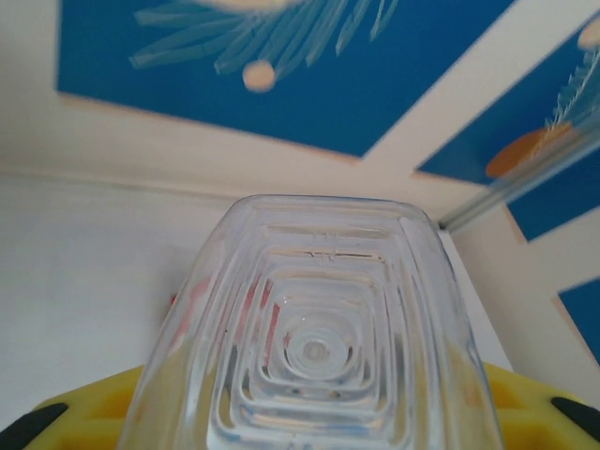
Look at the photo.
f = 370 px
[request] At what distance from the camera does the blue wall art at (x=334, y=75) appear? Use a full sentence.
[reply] Along the camera's viewing axis, the blue wall art at (x=334, y=75) is 43.6 cm out.
